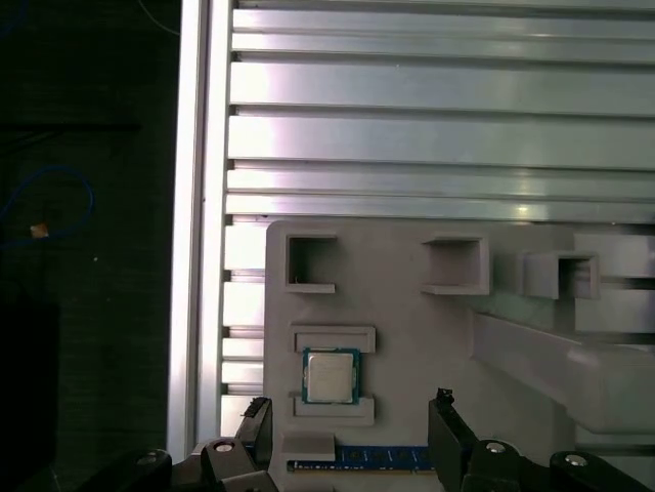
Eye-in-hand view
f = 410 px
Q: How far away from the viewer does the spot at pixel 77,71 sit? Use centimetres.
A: 116.4 centimetres
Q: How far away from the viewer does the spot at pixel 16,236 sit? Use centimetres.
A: 114.4 centimetres
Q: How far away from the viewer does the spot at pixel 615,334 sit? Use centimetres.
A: 29.0 centimetres
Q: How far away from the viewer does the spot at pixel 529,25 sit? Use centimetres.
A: 29.6 centimetres
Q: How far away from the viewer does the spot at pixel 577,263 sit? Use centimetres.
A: 25.7 centimetres
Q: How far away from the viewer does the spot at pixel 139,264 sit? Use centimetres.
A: 114.2 centimetres
